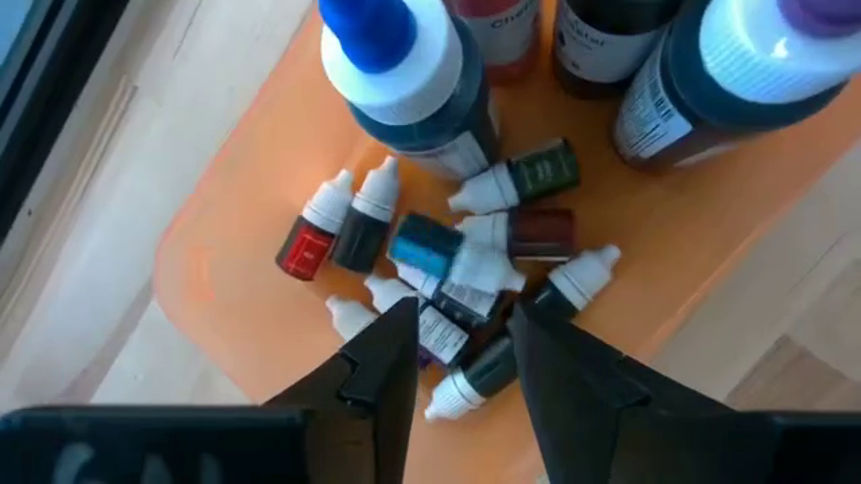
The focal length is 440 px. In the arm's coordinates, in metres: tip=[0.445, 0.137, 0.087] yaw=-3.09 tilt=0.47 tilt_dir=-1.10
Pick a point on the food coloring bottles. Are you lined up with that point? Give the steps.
Food coloring bottles: at (444, 249)
Spot straight below the gripper: (489, 310)
Error right in the image ≈ -0.015 m
Error up in the image ≈ 0.022 m
Image right, in the arm's axes = (cos(yaw), sin(yaw)) = (cos(-3.09), sin(-3.09)) = (-0.999, -0.052)
Image up, in the arm's axes = (-sin(yaw), cos(yaw)) = (0.052, -0.999)
Move = error right * image right + error up * image up = -0.015 * (-0.999, -0.052) + 0.022 * (0.052, -0.999) = (0.016, -0.021) m
Target = tip + move = (0.445, 0.137) + (0.016, -0.021) = (0.461, 0.116) m
Length of the move = sqrt(0.016^2 + (-0.021)^2) = 0.026 m
Lined up (within 0.02 m)? 0.026 >= 0.02, so no
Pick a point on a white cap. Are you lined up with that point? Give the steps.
White cap: at (464, 383)
Spot straight below the gripper: (489, 310)
Error right in the image ≈ -0.009 m
Error up in the image ≈ -0.028 m
Image right, in the arm's axes = (cos(yaw), sin(yaw)) = (cos(-3.09), sin(-3.09)) = (-0.999, -0.052)
Image up, in the arm's axes = (-sin(yaw), cos(yaw)) = (0.052, -0.999)
Move = error right * image right + error up * image up = -0.009 * (-0.999, -0.052) + (-0.028) * (0.052, -0.999) = (0.008, 0.028) m
Target = tip + move = (0.445, 0.137) + (0.008, 0.028) = (0.453, 0.165) m
Length of the move = sqrt(0.008^2 + 0.028^2) = 0.029 m
Lined up (within 0.02 m)? 0.029 >= 0.02, so no
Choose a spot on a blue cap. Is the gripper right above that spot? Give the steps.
Blue cap: at (392, 61)
Spot straight below the gripper: (489, 310)
Error right in the image ≈ -0.010 m
Error up in the image ≈ 0.052 m
Image right, in the arm's axes = (cos(yaw), sin(yaw)) = (cos(-3.09), sin(-3.09)) = (-0.999, -0.052)
Image up, in the arm's axes = (-sin(yaw), cos(yaw)) = (0.052, -0.999)
Move = error right * image right + error up * image up = -0.010 * (-0.999, -0.052) + 0.052 * (0.052, -0.999) = (0.013, -0.051) m
Target = tip + move = (0.445, 0.137) + (0.013, -0.051) = (0.458, 0.086) m
Length of the move = sqrt(0.013^2 + (-0.051)^2) = 0.053 m
Lined up (within 0.02 m)? 0.053 >= 0.02, so no
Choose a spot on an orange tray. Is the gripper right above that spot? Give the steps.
Orange tray: at (203, 270)
Spot straight below the gripper: (489, 310)
Error right in the image ≈ -0.137 m
Error up in the image ≈ 0.015 m
Image right, in the arm's axes = (cos(yaw), sin(yaw)) = (cos(-3.09), sin(-3.09)) = (-0.999, -0.052)
Image up, in the arm's axes = (-sin(yaw), cos(yaw)) = (0.052, -0.999)
Move = error right * image right + error up * image up = -0.137 * (-0.999, -0.052) + 0.015 * (0.052, -0.999) = (0.138, -0.008) m
Target = tip + move = (0.445, 0.137) + (0.138, -0.008) = (0.583, 0.129) m
Length of the move = sqrt(0.138^2 + (-0.008)^2) = 0.138 m
Lined up (within 0.02 m)? 0.138 >= 0.02, so no
